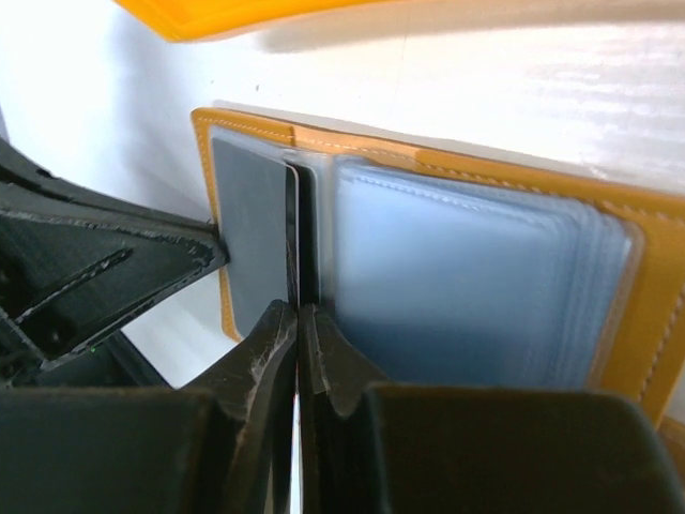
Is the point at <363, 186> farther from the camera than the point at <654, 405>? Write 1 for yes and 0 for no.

1

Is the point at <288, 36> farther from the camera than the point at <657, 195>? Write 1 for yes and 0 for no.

1

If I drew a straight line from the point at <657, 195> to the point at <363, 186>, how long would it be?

63 mm

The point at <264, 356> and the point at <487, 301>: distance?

50 mm

